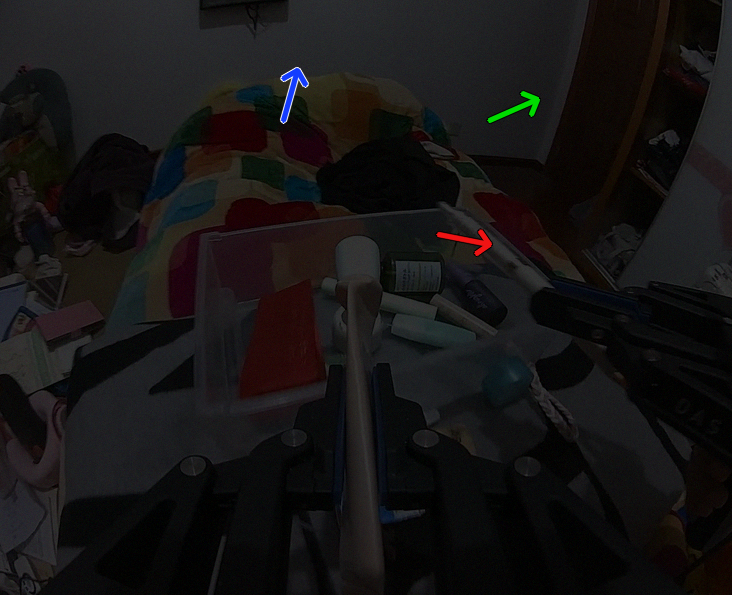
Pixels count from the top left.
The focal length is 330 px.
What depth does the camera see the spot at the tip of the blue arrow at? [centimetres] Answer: Maybe 132 centimeters.
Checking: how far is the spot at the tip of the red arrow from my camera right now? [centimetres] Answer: It's roughly 16 centimeters from the lens.
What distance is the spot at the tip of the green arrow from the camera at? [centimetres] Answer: I'd estimate 178 centimeters.
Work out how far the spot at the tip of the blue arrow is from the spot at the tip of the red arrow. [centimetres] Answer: Just about 164 centimeters.
